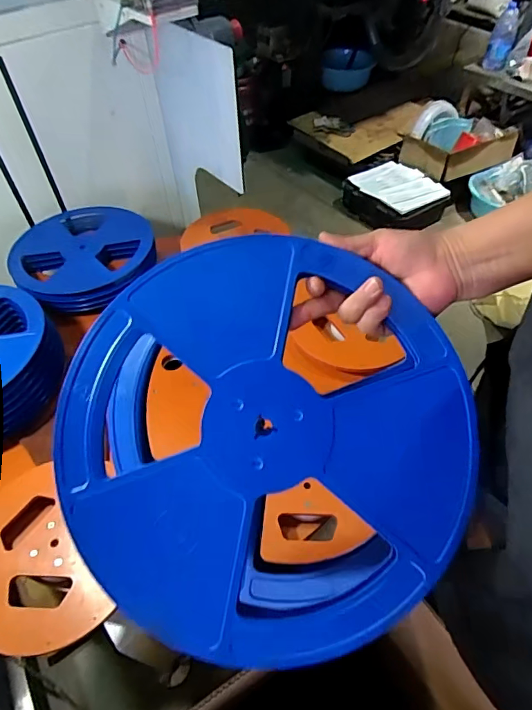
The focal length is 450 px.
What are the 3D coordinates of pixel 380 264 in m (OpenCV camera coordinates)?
(0.098, -0.077, 0.381)

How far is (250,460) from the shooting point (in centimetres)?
34.3

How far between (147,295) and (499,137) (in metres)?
2.236

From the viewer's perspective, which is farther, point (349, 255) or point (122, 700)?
point (122, 700)

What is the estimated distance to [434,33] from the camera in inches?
80.02

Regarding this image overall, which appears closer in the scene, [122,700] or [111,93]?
[122,700]

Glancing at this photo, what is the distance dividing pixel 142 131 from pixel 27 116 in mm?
264

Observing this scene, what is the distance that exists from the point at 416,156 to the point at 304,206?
55.6 cm

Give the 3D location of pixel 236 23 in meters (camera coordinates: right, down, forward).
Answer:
(-0.061, -0.681, 0.920)

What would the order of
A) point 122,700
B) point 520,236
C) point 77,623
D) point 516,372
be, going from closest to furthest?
point 516,372
point 520,236
point 77,623
point 122,700

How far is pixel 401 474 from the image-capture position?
338mm

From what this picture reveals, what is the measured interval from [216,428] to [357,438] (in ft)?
0.361

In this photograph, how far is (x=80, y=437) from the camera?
0.356 meters

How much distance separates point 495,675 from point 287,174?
8.200ft

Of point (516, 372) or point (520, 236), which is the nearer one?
point (516, 372)

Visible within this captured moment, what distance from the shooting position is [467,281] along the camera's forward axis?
0.359 m

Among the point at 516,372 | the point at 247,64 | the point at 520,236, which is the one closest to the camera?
the point at 516,372

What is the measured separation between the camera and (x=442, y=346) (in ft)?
1.182

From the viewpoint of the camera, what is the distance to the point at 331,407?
35.1cm

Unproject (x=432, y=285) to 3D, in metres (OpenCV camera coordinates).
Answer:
(0.137, -0.057, 0.366)

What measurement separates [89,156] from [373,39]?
6.442ft

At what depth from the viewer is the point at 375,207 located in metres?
1.969

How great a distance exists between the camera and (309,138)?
2249 millimetres
